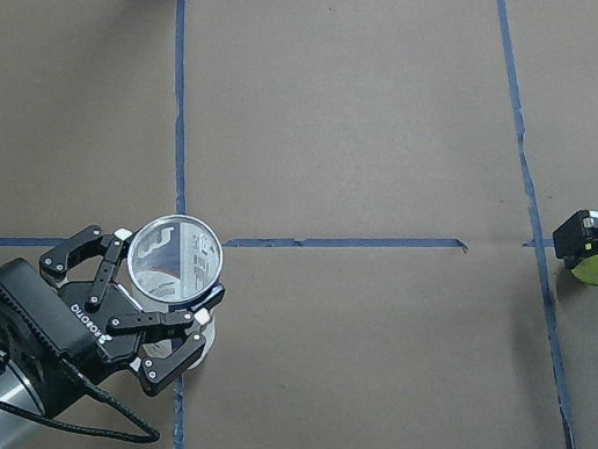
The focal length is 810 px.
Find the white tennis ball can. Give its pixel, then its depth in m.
(173, 259), 0.742 m
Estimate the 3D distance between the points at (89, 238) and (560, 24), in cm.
71.5
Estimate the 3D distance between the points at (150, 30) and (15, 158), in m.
0.23
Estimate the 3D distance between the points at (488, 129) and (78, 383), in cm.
61.8
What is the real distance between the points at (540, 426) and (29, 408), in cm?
53.1
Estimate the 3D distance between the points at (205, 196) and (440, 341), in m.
0.30
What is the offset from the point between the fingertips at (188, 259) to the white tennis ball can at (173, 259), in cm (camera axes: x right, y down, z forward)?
-1.5, -0.6, 6.5
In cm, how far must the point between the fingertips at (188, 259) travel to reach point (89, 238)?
8.3
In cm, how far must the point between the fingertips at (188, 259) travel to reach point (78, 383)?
15.0
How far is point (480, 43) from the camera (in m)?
0.99
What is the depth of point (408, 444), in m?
0.82
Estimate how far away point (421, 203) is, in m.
0.92
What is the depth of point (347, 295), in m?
0.88
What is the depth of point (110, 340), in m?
0.62
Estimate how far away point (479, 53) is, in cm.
98.9
